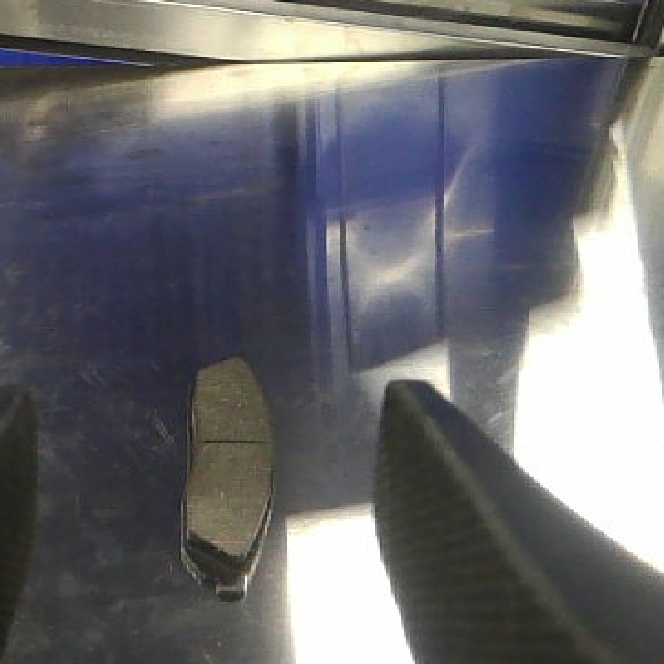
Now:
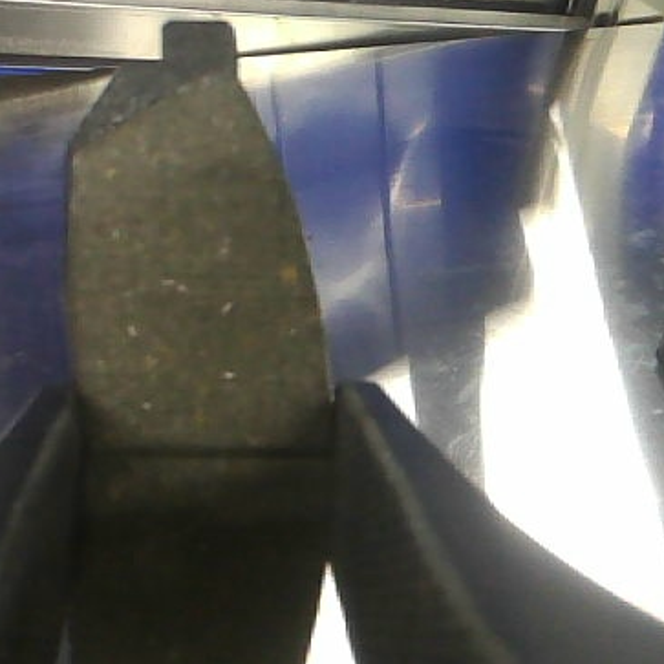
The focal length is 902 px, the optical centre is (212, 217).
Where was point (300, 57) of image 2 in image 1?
[366, 66]
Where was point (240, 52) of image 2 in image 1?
[308, 57]
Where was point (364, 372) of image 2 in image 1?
[406, 351]
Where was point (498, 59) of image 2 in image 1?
[560, 80]
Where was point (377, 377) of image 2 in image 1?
[419, 358]
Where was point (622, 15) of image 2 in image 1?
out of view
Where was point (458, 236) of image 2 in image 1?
[510, 237]
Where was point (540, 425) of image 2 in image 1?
[578, 410]
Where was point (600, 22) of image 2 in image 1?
out of view
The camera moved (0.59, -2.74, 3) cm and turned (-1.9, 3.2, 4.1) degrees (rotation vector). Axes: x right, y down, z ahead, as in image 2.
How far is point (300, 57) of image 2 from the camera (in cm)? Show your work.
Same point in image 1: (366, 66)
Lens distortion: small
Corrected for the turn = (366, 66) rotated by (1.9, -3.2, -4.1) degrees = (303, 28)
Shift in y = 28 - 57 = -29 px
Pixels from centre = 28 - 217 = -189 px
Depth = (focal length * move down - pixels from centre * move ahead) / shift = (902 * (-2.74) - (-189) * 3) / (-29) = (-2471.48 - (-567)) / (-29) = -1904.48 / (-29) = 65.7 cm
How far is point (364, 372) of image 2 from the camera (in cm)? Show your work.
Same point in image 1: (406, 351)
Lens distortion: small
Corrected for the turn = (406, 351) rotated by (1.9, -3.2, -4.1) degrees = (361, 307)
Shift in y = 307 - 372 = -65 px
Pixels from centre = 307 - 217 = 90 px
Depth = (focal length * move down - pixels from centre * move ahead) / shift = (902 * (-2.74) - 90 * 3) / (-65) = (-2471.48 - 270) / (-65) = -2741.48 / (-65) = 42.2 cm
